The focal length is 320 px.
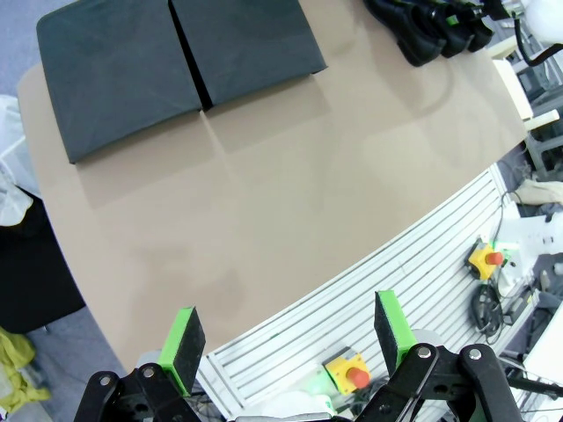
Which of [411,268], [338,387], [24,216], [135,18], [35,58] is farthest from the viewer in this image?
[35,58]

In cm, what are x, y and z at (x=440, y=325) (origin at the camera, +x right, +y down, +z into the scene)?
(41.7, 29.3, 75.5)

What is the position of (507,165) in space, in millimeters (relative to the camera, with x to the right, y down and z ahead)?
(1696, -392, 2006)

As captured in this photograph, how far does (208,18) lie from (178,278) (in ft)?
1.33

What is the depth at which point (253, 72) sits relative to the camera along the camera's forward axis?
45.9 centimetres

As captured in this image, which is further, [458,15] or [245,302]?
[458,15]

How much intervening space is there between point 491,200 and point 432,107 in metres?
0.42

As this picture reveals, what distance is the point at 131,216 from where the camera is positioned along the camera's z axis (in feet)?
1.48

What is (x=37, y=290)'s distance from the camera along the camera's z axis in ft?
2.54

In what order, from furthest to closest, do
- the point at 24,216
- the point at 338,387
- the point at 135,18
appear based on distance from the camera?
the point at 24,216 → the point at 338,387 → the point at 135,18

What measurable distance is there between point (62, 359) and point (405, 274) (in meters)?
1.44

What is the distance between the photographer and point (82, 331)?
1.14m

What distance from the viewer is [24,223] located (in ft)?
2.65

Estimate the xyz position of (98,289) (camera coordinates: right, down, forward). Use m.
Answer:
(-0.287, 0.111, 0.421)

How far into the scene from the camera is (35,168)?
1.330 ft

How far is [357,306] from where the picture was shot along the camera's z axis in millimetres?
693

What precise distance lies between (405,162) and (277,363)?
1.621ft

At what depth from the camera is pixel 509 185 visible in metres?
1.98

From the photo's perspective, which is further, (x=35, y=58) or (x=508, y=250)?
(x=35, y=58)

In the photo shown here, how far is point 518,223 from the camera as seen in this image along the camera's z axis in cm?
76.5

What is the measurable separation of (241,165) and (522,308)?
0.98 m

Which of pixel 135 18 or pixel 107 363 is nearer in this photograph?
pixel 135 18

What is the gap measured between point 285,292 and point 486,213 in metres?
0.72
